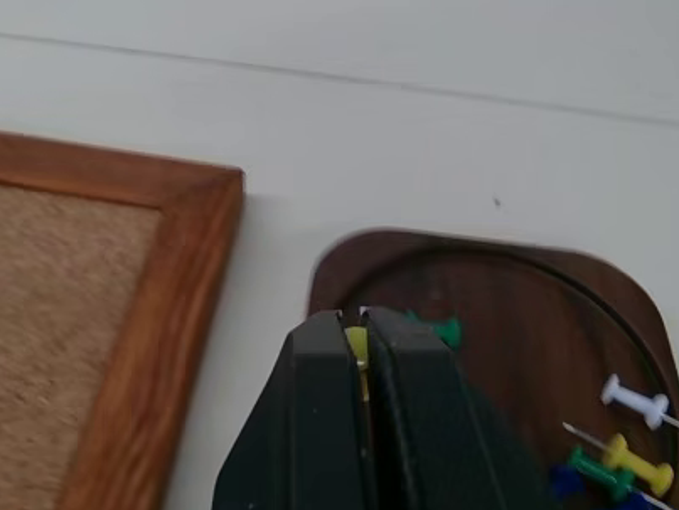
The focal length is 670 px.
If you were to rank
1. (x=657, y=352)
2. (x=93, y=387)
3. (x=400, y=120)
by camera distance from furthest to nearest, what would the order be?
(x=400, y=120) > (x=657, y=352) > (x=93, y=387)

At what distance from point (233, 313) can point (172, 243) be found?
0.080ft

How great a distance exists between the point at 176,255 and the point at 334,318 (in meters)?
0.082

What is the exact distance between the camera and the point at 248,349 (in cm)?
16.6

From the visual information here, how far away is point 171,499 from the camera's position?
14.1 centimetres

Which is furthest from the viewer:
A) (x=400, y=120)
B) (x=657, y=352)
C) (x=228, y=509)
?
(x=400, y=120)

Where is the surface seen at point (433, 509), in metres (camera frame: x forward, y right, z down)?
(0.060, 0.008, 0.023)

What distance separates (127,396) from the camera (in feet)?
0.454

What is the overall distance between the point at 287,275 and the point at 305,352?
105 millimetres

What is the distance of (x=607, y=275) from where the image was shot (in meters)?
0.185

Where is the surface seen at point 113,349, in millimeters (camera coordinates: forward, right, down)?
(146, -51, 21)

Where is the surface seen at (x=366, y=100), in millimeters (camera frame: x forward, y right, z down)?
(235, 9, -54)

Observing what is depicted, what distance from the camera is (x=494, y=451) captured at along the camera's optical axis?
0.067m

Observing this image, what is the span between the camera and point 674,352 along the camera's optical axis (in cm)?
18.5

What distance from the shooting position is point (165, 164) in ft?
0.594

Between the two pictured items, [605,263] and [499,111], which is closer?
[605,263]

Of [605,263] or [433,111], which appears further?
[433,111]

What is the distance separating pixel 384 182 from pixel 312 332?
0.131 m

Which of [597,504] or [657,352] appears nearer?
[597,504]

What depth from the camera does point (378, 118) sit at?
0.229m

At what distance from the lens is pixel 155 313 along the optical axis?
152 millimetres

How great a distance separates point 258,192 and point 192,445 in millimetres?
81

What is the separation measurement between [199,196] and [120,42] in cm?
9.7
